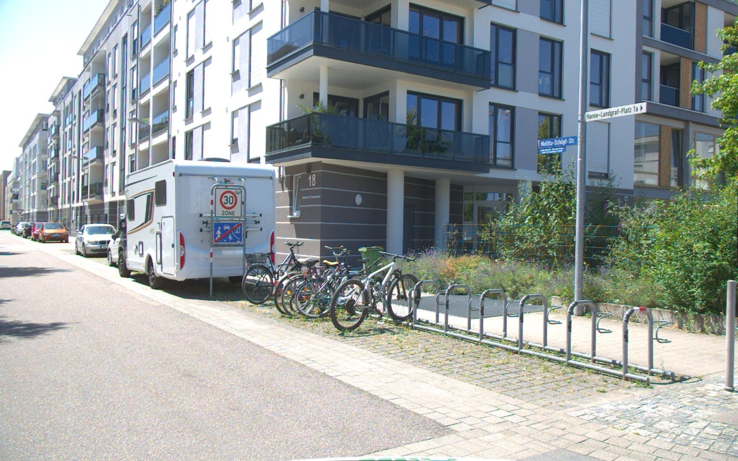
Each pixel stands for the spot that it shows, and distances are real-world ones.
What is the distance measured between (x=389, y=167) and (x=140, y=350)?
14.4m

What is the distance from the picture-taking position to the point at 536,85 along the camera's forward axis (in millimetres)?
23971

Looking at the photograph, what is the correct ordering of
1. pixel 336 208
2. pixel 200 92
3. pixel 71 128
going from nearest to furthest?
pixel 336 208 < pixel 200 92 < pixel 71 128

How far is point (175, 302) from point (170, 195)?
8.50 ft

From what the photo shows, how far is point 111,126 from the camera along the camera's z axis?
48.4m

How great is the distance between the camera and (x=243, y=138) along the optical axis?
24.5m

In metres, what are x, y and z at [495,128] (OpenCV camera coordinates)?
(4.45, -3.46, 22.94)

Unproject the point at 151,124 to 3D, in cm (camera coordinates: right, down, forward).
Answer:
(-1346, -588, 3730)

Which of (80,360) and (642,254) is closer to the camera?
(80,360)

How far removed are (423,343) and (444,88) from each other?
15.4 metres

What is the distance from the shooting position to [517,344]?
7459mm

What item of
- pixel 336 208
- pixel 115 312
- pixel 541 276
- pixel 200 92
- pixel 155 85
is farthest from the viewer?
pixel 155 85

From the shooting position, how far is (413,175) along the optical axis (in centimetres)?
2366

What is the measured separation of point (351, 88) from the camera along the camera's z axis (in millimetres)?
22343

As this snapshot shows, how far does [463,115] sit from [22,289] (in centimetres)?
1484

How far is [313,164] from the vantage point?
64.0 feet

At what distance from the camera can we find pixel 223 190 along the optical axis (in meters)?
13.0

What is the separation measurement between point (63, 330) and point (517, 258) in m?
8.64

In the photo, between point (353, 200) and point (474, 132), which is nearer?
point (353, 200)

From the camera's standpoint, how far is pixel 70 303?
1182 centimetres

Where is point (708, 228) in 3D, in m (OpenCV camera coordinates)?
(4.90, 0.02, 9.14)

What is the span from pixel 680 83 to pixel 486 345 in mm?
28127

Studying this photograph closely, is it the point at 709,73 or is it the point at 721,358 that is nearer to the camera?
the point at 721,358
